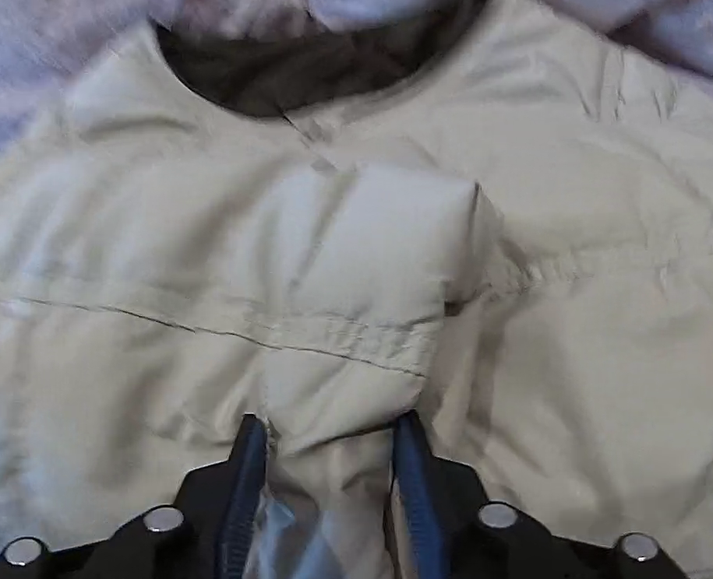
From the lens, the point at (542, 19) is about 22 centimetres away.
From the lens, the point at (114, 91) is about 25 centimetres away.
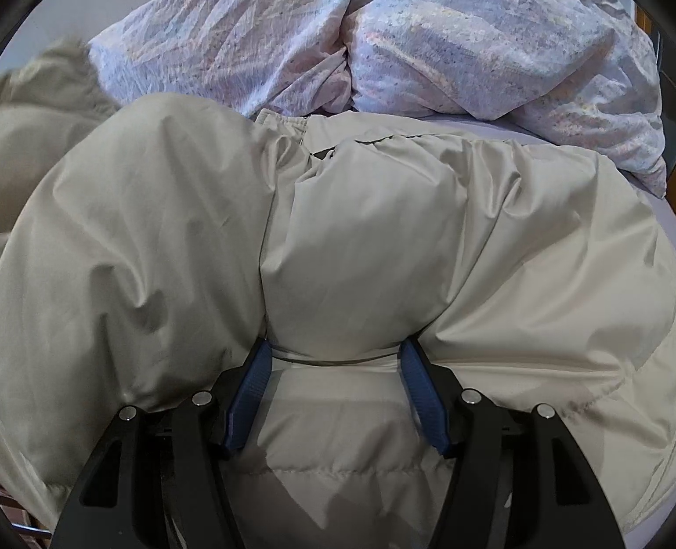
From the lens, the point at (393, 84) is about 24 centimetres away.
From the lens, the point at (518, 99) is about 21 centimetres away.
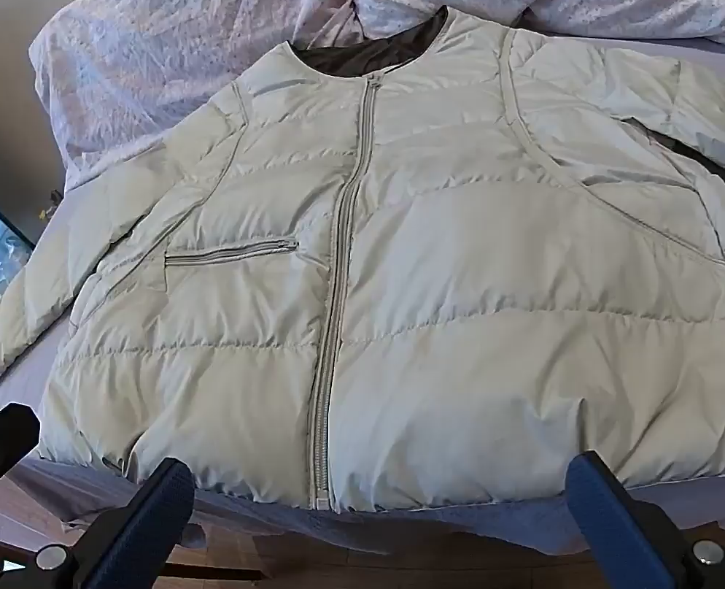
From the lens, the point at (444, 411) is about 21 centimetres away.
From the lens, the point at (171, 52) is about 53 centimetres away.
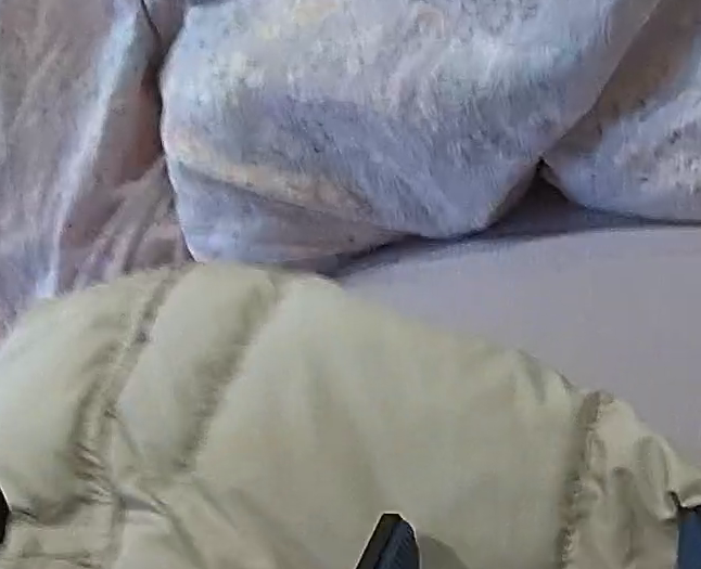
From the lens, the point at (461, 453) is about 11 centimetres away.
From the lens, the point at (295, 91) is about 32 centimetres away.
